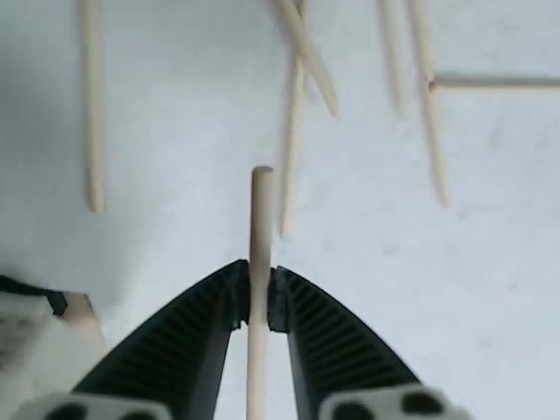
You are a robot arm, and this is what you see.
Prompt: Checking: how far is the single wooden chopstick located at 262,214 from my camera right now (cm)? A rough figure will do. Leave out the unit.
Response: 13

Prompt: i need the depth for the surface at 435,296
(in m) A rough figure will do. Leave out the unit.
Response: 0.26

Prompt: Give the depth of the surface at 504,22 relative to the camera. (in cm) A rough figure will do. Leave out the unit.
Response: 22

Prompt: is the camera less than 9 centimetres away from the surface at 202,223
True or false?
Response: false

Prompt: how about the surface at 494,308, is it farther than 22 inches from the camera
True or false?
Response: false

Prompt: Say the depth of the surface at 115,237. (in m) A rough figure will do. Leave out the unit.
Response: 0.21

